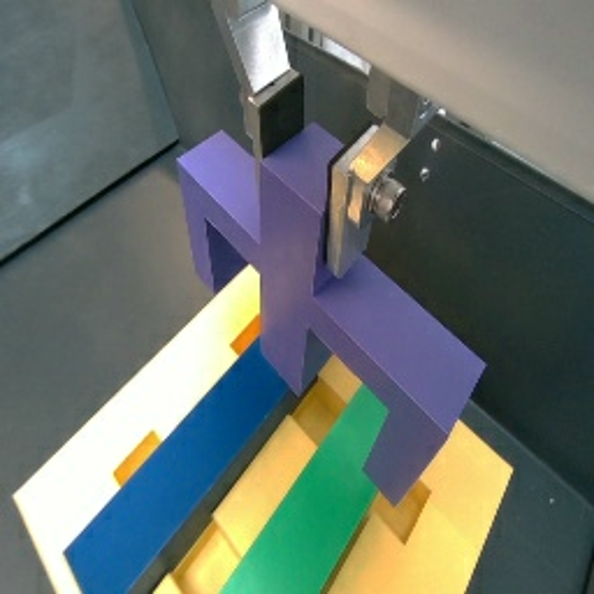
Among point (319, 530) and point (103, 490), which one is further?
point (103, 490)

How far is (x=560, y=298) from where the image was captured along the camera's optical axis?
0.256 meters

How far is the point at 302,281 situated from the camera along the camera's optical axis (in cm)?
14.8

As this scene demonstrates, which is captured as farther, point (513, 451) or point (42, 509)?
point (513, 451)

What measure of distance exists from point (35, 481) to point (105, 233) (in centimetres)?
23.8

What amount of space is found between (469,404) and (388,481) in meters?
0.189

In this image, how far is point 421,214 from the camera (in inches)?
12.02

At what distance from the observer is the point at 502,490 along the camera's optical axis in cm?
23.4

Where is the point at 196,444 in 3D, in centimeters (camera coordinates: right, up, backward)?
(-5.7, -6.7, -21.7)

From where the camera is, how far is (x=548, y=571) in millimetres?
261

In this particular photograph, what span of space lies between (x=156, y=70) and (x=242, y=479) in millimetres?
423

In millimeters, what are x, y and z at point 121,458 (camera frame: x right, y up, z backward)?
(-112, -81, -239)

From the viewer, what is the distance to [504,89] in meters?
0.062

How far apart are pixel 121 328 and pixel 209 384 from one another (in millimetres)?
138

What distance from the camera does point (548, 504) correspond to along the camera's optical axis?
0.282m

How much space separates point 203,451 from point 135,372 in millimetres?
146

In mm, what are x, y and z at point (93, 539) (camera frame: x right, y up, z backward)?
(-105, -97, -191)

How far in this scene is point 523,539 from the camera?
10.63 inches

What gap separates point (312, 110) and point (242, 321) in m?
0.163

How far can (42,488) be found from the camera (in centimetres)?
22.9

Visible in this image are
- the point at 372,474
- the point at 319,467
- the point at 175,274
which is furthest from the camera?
the point at 175,274

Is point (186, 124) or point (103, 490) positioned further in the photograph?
point (186, 124)

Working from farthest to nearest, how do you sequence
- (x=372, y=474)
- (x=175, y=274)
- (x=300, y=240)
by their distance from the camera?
(x=175, y=274), (x=372, y=474), (x=300, y=240)
